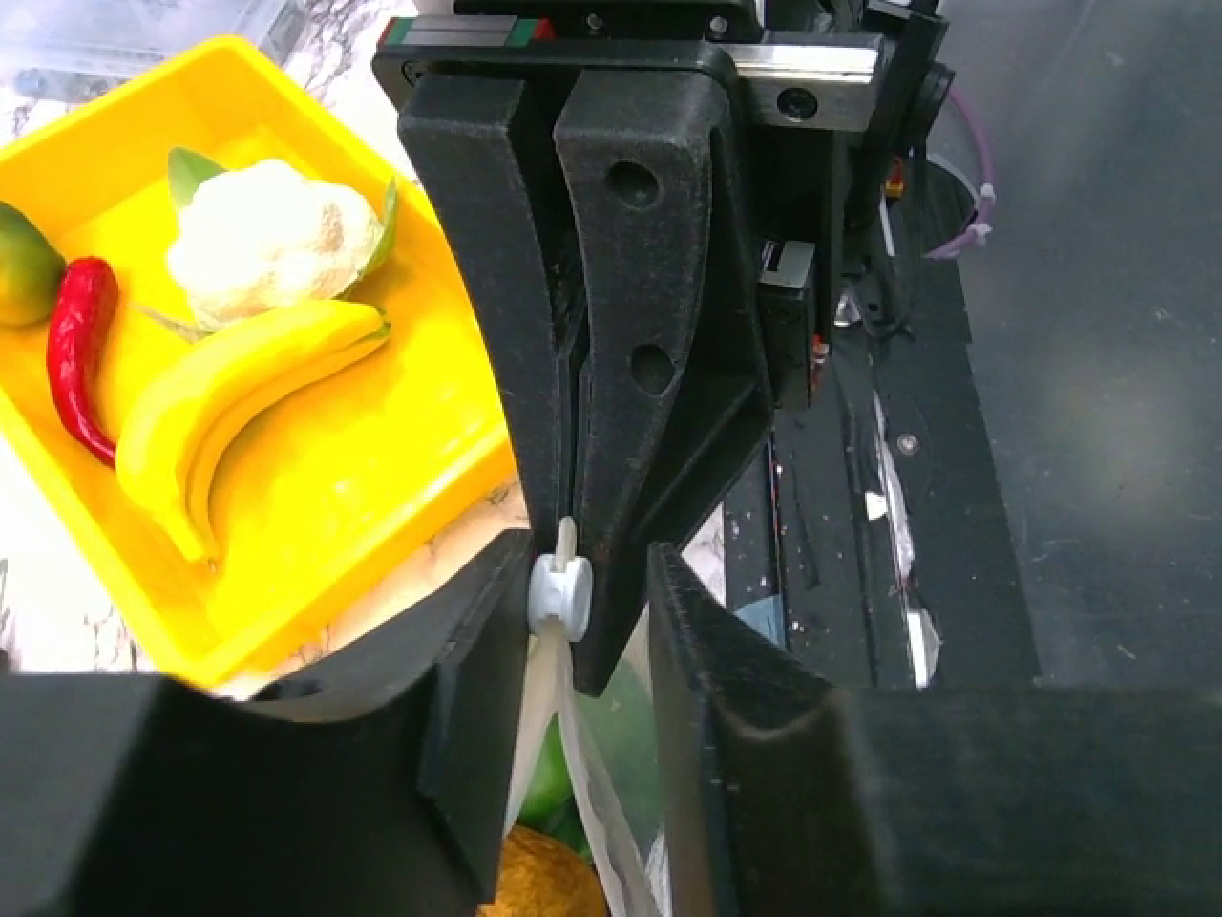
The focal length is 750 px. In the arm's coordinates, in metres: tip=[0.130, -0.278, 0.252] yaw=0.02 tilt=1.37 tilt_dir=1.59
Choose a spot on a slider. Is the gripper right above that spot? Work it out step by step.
Slider: at (554, 595)
Going straight down, the gripper lands at: (584, 561)
Error right in the picture ~ -0.005 m
Error up in the picture ~ -0.008 m
Picture right, in the arm's axes = (cos(yaw), sin(yaw)) = (cos(0.02), sin(0.02)) = (1.000, 0.020)
Picture up, in the arm's axes = (-sin(yaw), cos(yaw)) = (-0.020, 1.000)
Move = error right * picture right + error up * picture up = -0.005 * (1.000, 0.020) + (-0.008) * (-0.020, 1.000) = (-0.005, -0.008) m
Goal = tip + move = (0.130, -0.278) + (-0.005, -0.008) = (0.125, -0.286) m
Distance to move = sqrt((-0.005)**2 + (-0.008)**2) = 0.009 m
Lined up (within 0.02 m)? 0.009 < 0.02, so yes
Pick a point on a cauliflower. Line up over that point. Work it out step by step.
Cauliflower: at (268, 230)
Going straight down, the gripper lands at: (584, 561)
Error right in the picture ~ -0.182 m
Error up in the picture ~ 0.244 m
Picture right, in the arm's axes = (cos(yaw), sin(yaw)) = (cos(0.02), sin(0.02)) = (1.000, 0.020)
Picture up, in the arm's axes = (-sin(yaw), cos(yaw)) = (-0.020, 1.000)
Move = error right * picture right + error up * picture up = -0.182 * (1.000, 0.020) + 0.244 * (-0.020, 1.000) = (-0.187, 0.240) m
Goal = tip + move = (0.130, -0.278) + (-0.187, 0.240) = (-0.057, -0.038) m
Distance to move = sqrt((-0.187)**2 + 0.240**2) = 0.304 m
Lined up already (within 0.02 m)? 0.304 >= 0.02, so no
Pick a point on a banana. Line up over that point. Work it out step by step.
Banana: at (230, 402)
Going straight down, the gripper lands at: (584, 561)
Error right in the picture ~ -0.198 m
Error up in the picture ~ 0.158 m
Picture right, in the arm's axes = (cos(yaw), sin(yaw)) = (cos(0.02), sin(0.02)) = (1.000, 0.020)
Picture up, in the arm's axes = (-sin(yaw), cos(yaw)) = (-0.020, 1.000)
Move = error right * picture right + error up * picture up = -0.198 * (1.000, 0.020) + 0.158 * (-0.020, 1.000) = (-0.201, 0.154) m
Goal = tip + move = (0.130, -0.278) + (-0.201, 0.154) = (-0.071, -0.124) m
Distance to move = sqrt((-0.201)**2 + 0.154**2) = 0.253 m
Lined up already (within 0.02 m)? 0.253 >= 0.02, so no
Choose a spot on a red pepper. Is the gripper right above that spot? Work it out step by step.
Red pepper: at (77, 354)
Going straight down, the gripper lands at: (584, 561)
Error right in the picture ~ -0.310 m
Error up in the picture ~ 0.207 m
Picture right, in the arm's axes = (cos(yaw), sin(yaw)) = (cos(0.02), sin(0.02)) = (1.000, 0.020)
Picture up, in the arm's axes = (-sin(yaw), cos(yaw)) = (-0.020, 1.000)
Move = error right * picture right + error up * picture up = -0.310 * (1.000, 0.020) + 0.207 * (-0.020, 1.000) = (-0.314, 0.201) m
Goal = tip + move = (0.130, -0.278) + (-0.314, 0.201) = (-0.184, -0.077) m
Distance to move = sqrt((-0.314)**2 + 0.201**2) = 0.373 m
Lined up (within 0.02 m)? 0.373 >= 0.02, so no
